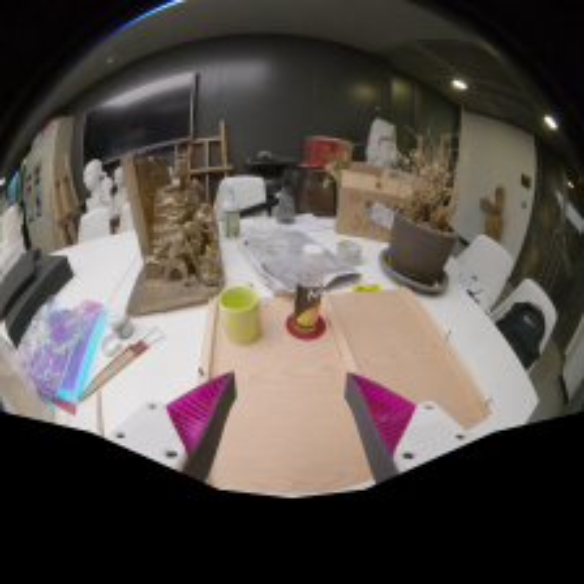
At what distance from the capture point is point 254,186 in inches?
63.10

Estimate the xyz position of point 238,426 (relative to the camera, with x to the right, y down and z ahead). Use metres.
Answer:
(-0.088, 0.218, 0.312)

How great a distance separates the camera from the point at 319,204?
2.011 meters

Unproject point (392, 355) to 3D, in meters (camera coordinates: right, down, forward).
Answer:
(0.212, 0.140, 0.442)

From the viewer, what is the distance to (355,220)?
2.957ft

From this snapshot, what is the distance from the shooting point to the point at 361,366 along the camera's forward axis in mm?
422

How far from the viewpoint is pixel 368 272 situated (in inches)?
28.11

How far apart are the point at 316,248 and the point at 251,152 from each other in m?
2.163

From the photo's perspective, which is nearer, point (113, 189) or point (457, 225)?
point (113, 189)

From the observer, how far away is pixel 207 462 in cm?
7.5

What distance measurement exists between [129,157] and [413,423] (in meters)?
0.662

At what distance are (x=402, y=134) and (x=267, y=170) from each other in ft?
6.160

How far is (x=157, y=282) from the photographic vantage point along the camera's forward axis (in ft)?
1.816

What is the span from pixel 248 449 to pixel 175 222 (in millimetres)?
591

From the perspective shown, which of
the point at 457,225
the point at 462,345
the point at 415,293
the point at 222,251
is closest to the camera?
the point at 462,345

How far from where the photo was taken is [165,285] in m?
0.546

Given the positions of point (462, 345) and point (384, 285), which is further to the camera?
point (384, 285)

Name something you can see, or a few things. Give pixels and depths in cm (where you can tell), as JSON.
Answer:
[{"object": "yellow-green cup", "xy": [241, 316], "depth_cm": 40.5}, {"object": "dark bottle", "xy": [308, 311], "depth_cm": 45.6}, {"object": "purple patterned sheet", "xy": [63, 342]}, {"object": "cardboard box", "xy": [381, 199], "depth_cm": 81.8}, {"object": "tan mat", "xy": [308, 392], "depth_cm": 37.4}, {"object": "white table", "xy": [157, 327], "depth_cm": 46.8}]
